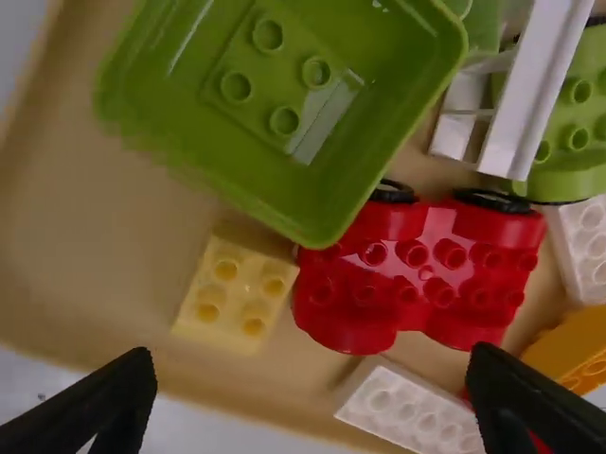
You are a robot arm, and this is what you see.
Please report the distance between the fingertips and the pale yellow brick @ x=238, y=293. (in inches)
2.0 in
